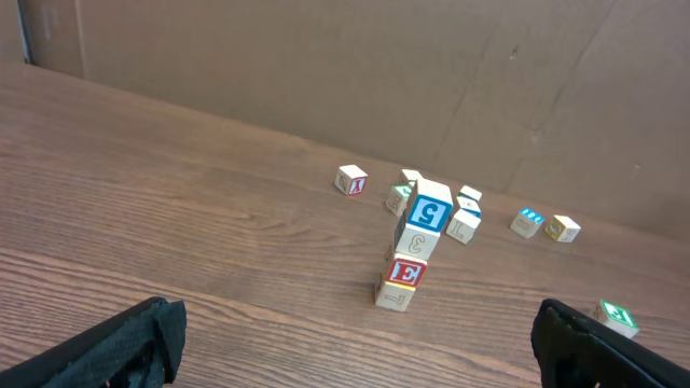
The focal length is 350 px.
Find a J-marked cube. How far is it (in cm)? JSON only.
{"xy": [350, 178], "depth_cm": 47.1}
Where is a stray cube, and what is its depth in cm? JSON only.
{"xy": [562, 227], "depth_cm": 52.3}
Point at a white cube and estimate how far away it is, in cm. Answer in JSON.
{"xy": [464, 225], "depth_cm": 45.1}
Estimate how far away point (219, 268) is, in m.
0.315
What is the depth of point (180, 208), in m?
0.372
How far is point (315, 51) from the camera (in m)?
0.556
